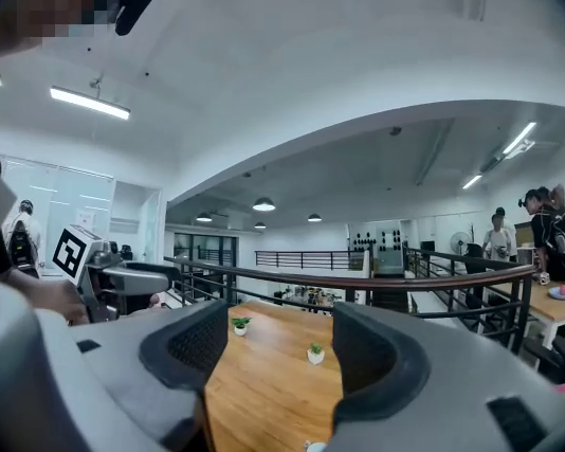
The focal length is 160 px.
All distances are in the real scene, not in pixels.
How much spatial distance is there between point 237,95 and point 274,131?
123.5 centimetres

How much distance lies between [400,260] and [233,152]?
670.4 cm

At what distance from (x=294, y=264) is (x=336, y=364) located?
676.1 centimetres

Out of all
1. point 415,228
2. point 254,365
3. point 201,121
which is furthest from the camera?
point 415,228

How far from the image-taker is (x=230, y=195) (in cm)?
581.1

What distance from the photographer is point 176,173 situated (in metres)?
2.809

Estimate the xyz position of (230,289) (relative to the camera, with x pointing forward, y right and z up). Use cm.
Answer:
(166.6, -57.8, -70.4)

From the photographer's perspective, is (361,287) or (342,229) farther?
(342,229)

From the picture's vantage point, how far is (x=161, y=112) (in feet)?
6.616

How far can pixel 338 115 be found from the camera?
1072mm

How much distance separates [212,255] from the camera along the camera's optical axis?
21.275 ft

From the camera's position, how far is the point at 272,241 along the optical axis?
783.9cm

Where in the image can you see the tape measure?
(314,450)

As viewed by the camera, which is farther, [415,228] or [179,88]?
[415,228]

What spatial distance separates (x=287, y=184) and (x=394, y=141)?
329.2 centimetres

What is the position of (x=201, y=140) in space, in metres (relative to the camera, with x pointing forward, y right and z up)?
(2.328, -1.361, 1.436)

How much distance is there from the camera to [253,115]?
1.653m

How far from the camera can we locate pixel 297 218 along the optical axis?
270.05 inches
